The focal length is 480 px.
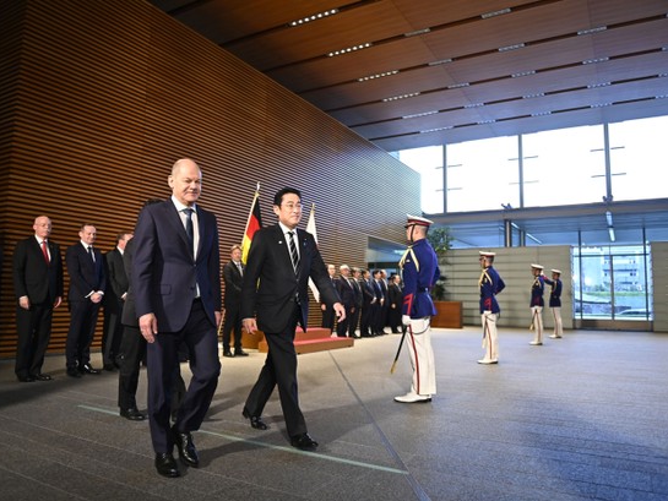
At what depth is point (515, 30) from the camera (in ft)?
32.8

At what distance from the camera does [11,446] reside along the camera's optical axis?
2.70 metres

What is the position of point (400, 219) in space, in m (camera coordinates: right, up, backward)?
(2.48, 1.15, -18.04)

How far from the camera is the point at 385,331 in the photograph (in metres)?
14.2

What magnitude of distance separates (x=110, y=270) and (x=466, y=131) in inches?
525

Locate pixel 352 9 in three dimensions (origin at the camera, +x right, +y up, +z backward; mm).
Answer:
(352, 4662, -9249)

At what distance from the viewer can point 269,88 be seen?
11.2m

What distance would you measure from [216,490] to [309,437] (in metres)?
0.78

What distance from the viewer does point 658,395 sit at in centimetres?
474

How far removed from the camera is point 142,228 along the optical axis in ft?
7.95

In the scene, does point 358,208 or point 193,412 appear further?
point 358,208

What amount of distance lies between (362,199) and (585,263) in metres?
8.77

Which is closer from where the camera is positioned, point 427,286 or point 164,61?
point 427,286

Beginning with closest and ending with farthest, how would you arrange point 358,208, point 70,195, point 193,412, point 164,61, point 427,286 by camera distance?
1. point 193,412
2. point 427,286
3. point 70,195
4. point 164,61
5. point 358,208

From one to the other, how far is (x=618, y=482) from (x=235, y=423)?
7.70 ft

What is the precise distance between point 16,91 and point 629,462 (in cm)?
775

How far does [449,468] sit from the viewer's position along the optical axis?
255 cm

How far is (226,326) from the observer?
7470mm

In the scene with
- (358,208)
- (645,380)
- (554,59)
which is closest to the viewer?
(645,380)

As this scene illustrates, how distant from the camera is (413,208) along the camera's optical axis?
19.0m

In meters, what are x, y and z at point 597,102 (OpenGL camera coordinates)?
(7.50, 4.22, -13.74)

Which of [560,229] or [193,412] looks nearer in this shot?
[193,412]

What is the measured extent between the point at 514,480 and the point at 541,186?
57.2 feet
